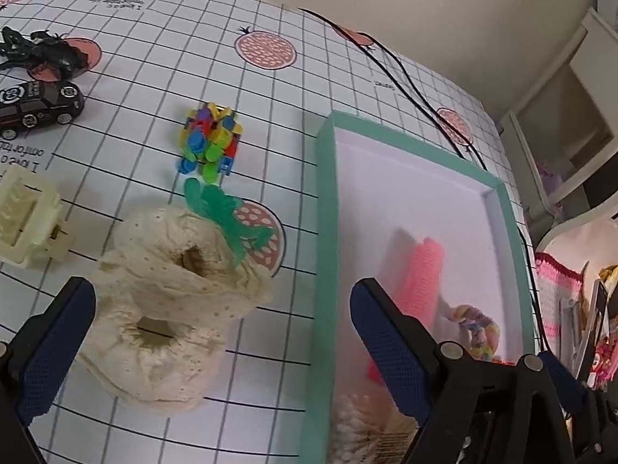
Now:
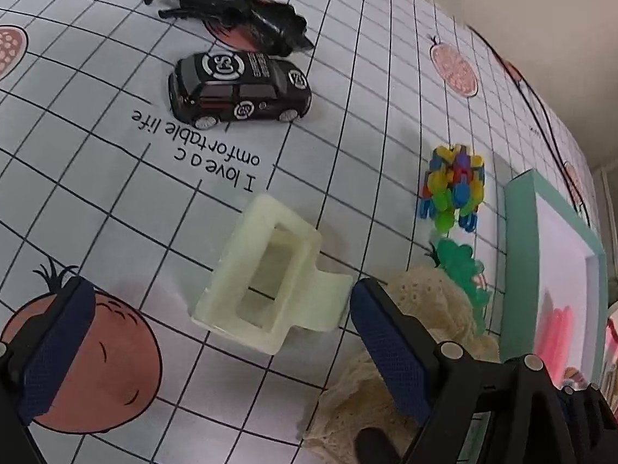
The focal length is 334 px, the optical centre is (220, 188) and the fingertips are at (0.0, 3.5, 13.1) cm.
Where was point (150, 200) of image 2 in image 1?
out of view
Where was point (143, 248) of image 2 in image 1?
out of view
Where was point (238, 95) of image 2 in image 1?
[21, 111]
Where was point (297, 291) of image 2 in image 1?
[33, 224]
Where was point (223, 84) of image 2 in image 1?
[9, 106]
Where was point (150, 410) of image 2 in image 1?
out of view
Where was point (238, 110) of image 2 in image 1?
[25, 122]
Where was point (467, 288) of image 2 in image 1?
[224, 222]
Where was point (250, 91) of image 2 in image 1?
[27, 107]
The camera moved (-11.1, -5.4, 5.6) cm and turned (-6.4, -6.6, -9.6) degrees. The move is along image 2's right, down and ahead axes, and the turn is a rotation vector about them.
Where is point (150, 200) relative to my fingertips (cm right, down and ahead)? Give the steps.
Same point in image 1: out of view, so can't triangulate
Depth by eye ~ 14.5 cm
Right of the camera = (x - centre x) * depth / focal length = (150 - 220) * 14.5 / 334 = -3.0 cm
Down from the camera = (y - centre y) * depth / focal length = (200 - 188) * 14.5 / 334 = 0.5 cm
Offset = (right, down, depth) - fingertips = (-3.0, 0.5, 14.5) - (0.0, 3.5, 13.1) = (-3.0, -3.0, 1.4) cm
Between the fingers? no
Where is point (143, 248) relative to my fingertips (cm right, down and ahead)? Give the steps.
Same point in image 1: out of view, so can't triangulate
Depth by eye ~ 13.6 cm
Right of the camera = (x - centre x) * depth / focal length = (143 - 220) * 13.6 / 334 = -3.1 cm
Down from the camera = (y - centre y) * depth / focal length = (248 - 188) * 13.6 / 334 = 2.4 cm
Offset = (right, down, depth) - fingertips = (-3.1, 2.4, 13.6) - (0.0, 3.5, 13.1) = (-3.1, -1.1, 0.5) cm
Between the fingers? maybe
